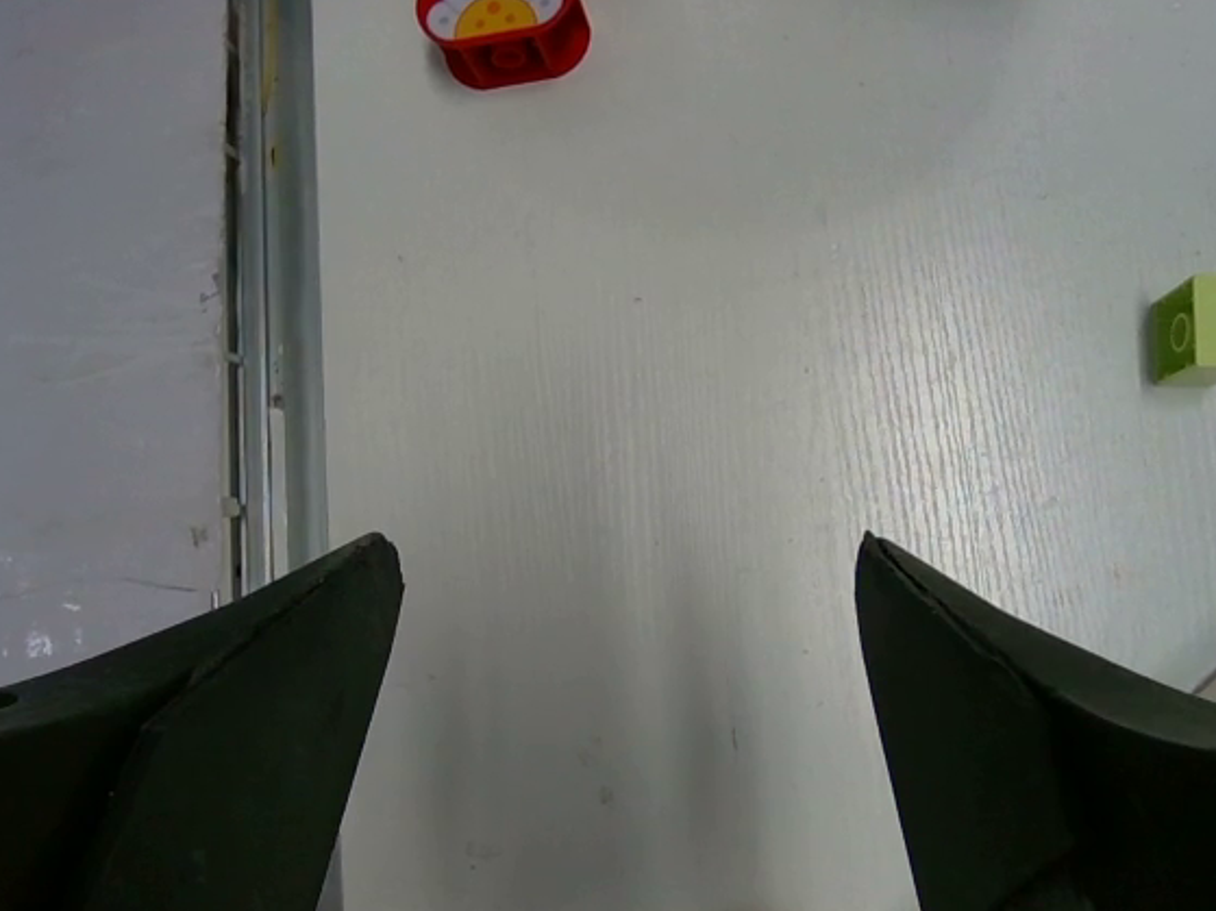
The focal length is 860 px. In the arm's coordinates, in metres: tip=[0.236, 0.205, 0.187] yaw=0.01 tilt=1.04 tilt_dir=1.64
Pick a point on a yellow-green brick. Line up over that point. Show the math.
Yellow-green brick: pixel (1206, 325)
Going straight down, the gripper lands at: (695, 574)
Gap right in the image ≈ 0.173 m
Gap up in the image ≈ 0.081 m
Image right, in the arm's axes = (cos(yaw), sin(yaw)) = (cos(0.01), sin(0.01)) = (1.000, 0.010)
Image up, in the arm's axes = (-sin(yaw), cos(yaw)) = (-0.010, 1.000)
Move = gap right × image right + gap up × image up = 0.173 × (1.000, 0.010) + 0.081 × (-0.010, 1.000) = (0.172, 0.083) m
Target = tip + move = (0.236, 0.205) + (0.172, 0.083) = (0.408, 0.288) m
Distance to move = √(0.172² + 0.083²) = 0.191 m
Already lined up (within 0.02 m)? 0.191 ≥ 0.02, so no
